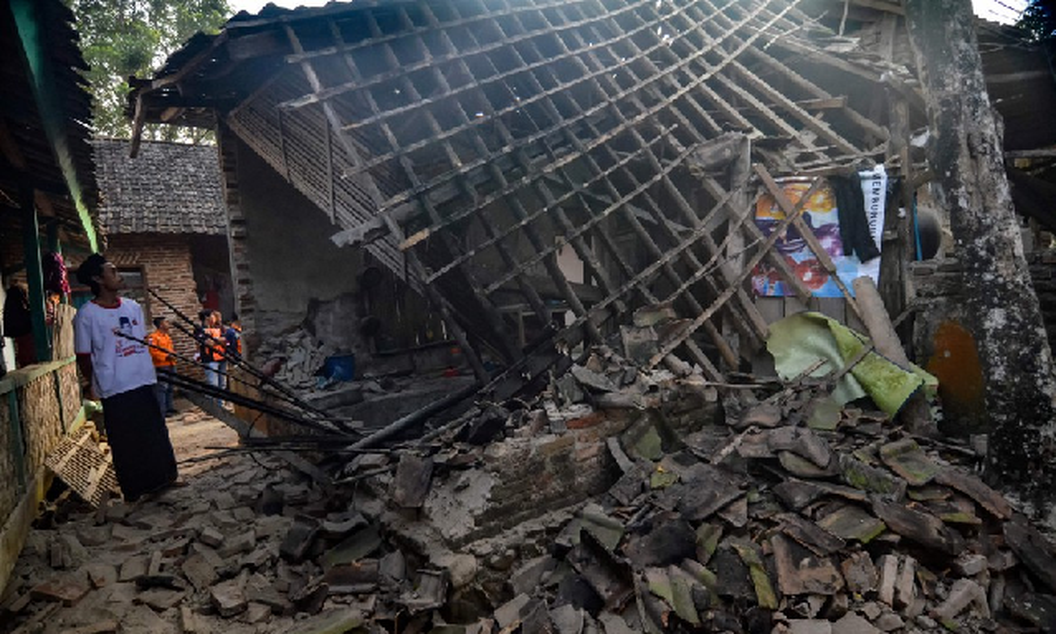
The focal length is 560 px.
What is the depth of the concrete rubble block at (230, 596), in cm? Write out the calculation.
Opposite edges: (228, 580), (228, 617)
True size ≈ 24.8 cm
Apparent size = 617 − 580 = 37 px
Distance from the camera = focal length × true size / apparent size = 560 × 24.8 / 37 = 375.4 cm
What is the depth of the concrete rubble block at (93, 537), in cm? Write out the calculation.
Opposite edges: (75, 536), (111, 534)
True size ≈ 28.1 cm
Apparent size = √((111 − 75)² + (536 − 534)²) = 36 px
Distance from the camera = focal length × true size / apparent size = 560 × 28.1 / 36 = 437.1 cm
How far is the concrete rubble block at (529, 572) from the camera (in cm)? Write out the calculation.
Opposite edges: (513, 593), (551, 555)
True size ≈ 37.6 cm
Apparent size = √((551 − 513)² + (593 − 555)²) = 54 px
Distance from the camera = focal length × true size / apparent size = 560 × 37.6 / 54 = 389.9 cm
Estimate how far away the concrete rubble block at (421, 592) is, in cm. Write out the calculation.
Opposite edges: (396, 599), (445, 599)
True size ≈ 32.0 cm
Apparent size = 445 − 396 = 49 px
Distance from the camera = focal length × true size / apparent size = 560 × 32.0 / 49 = 365.7 cm
